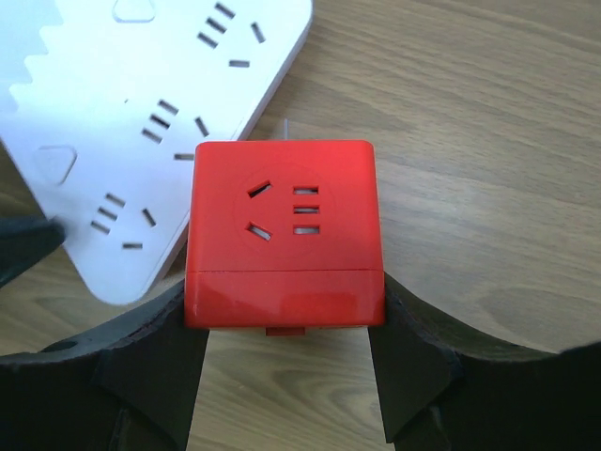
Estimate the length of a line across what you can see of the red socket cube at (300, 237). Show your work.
Actual span ≈ 5.8 cm
Endpoints: (189, 237), (380, 237)
Span in pixels = 380 − 189 = 191 px
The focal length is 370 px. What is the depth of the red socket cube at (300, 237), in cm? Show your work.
Depth = focal length × actual span ÷ span in pixels = 370 × 5.8 ÷ 191 = 11.2 cm
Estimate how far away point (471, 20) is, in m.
0.17
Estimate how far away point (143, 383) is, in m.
0.08
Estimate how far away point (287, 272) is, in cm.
10.9
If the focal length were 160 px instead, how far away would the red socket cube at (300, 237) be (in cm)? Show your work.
Depth = focal length × actual span ÷ span in pixels = 160 × 5.8 ÷ 191 = 4.9 cm
